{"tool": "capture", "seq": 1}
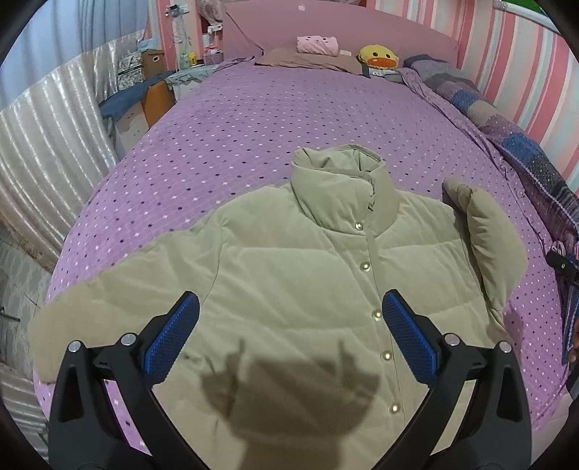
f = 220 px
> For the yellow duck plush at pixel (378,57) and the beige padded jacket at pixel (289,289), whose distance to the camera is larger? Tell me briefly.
I'd go with the yellow duck plush.
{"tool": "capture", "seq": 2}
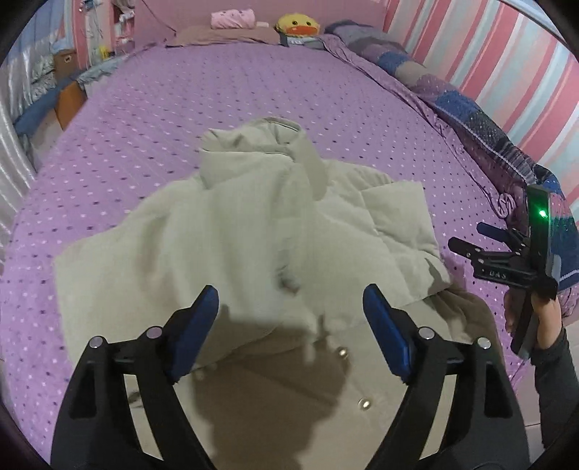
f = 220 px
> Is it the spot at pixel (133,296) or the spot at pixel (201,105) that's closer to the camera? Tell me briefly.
That would be the spot at pixel (133,296).
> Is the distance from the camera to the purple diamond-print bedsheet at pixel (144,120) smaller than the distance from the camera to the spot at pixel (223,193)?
no
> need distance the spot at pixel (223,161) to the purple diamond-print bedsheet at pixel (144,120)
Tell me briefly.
I get 14.2 inches.
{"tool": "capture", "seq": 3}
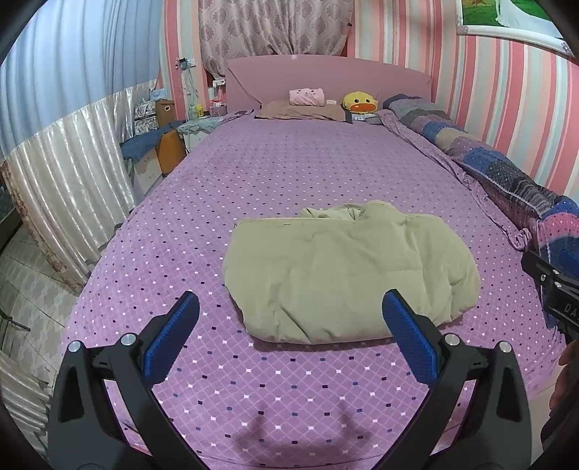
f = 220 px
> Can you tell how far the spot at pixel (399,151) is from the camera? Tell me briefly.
I'd estimate 43.1 inches.
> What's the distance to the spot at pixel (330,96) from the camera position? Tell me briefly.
Approximately 67.4 inches.
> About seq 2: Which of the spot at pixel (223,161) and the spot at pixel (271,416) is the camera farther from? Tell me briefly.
The spot at pixel (223,161), by depth.
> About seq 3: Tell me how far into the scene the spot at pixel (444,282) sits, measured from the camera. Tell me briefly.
About 12.3 inches from the camera.
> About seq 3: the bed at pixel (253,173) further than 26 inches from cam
yes
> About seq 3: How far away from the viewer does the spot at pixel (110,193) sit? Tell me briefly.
48.4 inches, roughly.
